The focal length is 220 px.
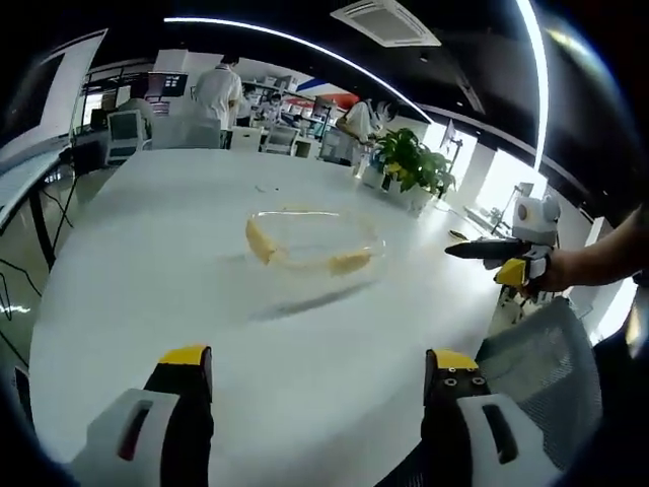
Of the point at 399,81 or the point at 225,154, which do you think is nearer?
the point at 225,154

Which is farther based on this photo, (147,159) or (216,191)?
(147,159)

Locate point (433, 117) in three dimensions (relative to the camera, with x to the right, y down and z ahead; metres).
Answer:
(3.086, -3.692, 4.491)

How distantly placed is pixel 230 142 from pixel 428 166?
2999 mm

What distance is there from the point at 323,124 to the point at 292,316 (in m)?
4.483

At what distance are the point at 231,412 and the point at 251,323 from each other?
0.325 ft

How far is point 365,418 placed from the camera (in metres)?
0.148

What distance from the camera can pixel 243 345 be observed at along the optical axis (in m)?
0.182

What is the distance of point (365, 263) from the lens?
0.260 meters

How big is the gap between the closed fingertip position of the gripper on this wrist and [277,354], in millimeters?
88

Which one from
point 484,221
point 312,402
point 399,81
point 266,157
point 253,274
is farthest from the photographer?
point 399,81

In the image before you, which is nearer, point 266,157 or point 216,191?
point 216,191

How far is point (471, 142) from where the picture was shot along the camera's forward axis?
3.970 m

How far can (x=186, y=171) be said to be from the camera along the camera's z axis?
523 mm

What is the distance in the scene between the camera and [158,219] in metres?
0.296

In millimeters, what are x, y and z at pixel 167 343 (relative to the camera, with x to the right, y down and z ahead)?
(-144, 86, 149)

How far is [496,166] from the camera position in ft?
11.645

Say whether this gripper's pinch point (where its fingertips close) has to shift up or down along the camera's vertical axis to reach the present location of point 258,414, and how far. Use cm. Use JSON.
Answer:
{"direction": "down", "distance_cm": 8.0}

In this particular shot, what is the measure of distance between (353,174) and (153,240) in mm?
1047

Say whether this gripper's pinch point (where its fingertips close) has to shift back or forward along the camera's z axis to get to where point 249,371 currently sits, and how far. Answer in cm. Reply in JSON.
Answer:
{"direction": "forward", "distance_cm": 3.6}

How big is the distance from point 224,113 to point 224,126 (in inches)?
7.39

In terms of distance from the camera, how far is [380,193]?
0.968 metres

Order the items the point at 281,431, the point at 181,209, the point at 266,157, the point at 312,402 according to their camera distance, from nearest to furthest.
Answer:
the point at 281,431
the point at 312,402
the point at 181,209
the point at 266,157

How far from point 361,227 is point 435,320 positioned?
286mm

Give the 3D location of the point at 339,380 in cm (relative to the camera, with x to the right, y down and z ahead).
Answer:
(1.7, 12.4, 17.8)

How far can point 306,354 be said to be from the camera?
195 millimetres

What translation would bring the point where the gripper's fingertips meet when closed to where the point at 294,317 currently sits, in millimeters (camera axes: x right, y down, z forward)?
(-28, 24, 108)
